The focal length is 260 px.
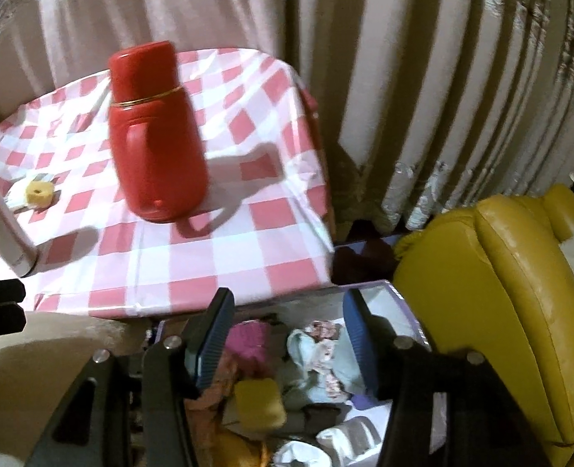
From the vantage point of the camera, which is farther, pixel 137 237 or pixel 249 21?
pixel 249 21

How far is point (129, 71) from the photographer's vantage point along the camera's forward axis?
0.19 meters

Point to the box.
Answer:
(390, 307)

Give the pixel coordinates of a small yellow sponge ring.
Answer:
(38, 194)

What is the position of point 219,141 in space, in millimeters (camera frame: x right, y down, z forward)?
(-134, -180, 469)

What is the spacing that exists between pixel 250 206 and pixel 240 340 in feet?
0.59

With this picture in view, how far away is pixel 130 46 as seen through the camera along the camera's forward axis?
444 millimetres

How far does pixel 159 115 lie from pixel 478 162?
1.12 metres

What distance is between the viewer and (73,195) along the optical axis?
35.2 centimetres

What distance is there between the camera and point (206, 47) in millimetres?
512

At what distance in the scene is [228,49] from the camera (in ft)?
1.72

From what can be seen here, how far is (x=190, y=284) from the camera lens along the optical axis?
0.871ft

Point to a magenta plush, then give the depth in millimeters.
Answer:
[248,339], 287 millimeters

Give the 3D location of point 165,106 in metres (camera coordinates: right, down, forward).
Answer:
(-0.133, -0.138, 0.232)

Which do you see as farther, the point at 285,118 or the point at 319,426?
the point at 285,118

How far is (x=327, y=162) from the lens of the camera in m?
0.77

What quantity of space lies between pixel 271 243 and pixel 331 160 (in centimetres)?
52.7

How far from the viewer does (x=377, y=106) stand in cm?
57.6

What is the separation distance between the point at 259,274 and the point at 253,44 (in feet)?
1.90

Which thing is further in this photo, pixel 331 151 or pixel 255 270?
pixel 331 151
